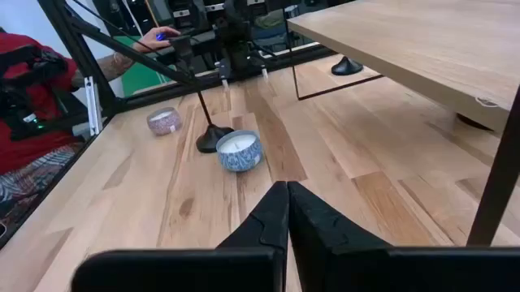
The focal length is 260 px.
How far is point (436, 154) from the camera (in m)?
0.30
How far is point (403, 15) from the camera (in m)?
0.28
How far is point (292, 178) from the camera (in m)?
0.33
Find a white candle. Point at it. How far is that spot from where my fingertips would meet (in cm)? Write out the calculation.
Where the fingertips would meet: pixel (290, 190), depth ≈ 10.9 cm
White candle: pixel (240, 141), depth ≈ 37.1 cm
Forward = object depth - fingertip depth = 37.1 - 10.9 = 26.2 cm
Right of the fingertips ≈ -4.5 cm
Down from the fingertips ≈ -2.5 cm
Straight-line distance = √(forward² + right² + down²) = √(26.2² + (-4.5)² + (-2.5)²) = 26.7 cm
